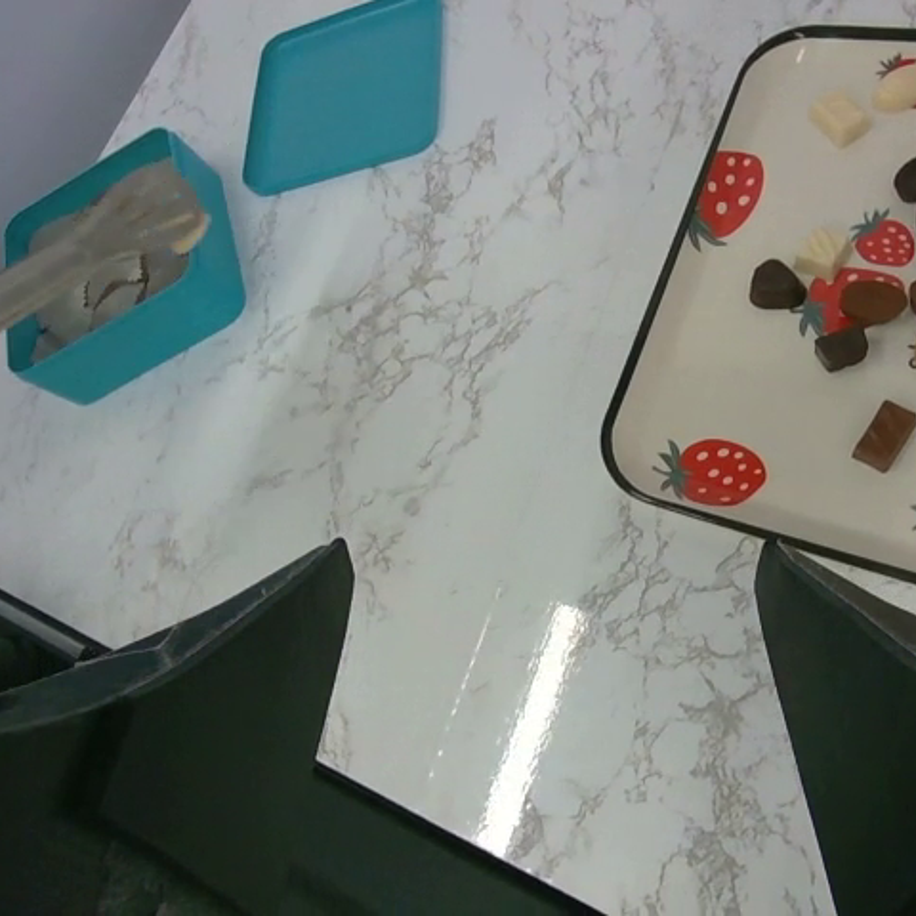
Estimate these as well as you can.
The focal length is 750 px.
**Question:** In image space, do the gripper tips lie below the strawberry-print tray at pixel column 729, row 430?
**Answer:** yes

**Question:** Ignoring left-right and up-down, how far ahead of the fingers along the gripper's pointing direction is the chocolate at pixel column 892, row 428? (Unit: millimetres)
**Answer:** roughly 191 mm

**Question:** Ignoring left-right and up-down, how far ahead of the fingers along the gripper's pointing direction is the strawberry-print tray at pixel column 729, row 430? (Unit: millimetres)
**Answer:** roughly 220 mm

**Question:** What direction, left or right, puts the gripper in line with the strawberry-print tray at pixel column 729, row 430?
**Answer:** right

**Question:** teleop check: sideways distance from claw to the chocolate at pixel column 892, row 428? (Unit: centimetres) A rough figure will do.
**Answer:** right: 18 cm

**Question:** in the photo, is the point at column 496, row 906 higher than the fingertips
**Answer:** no

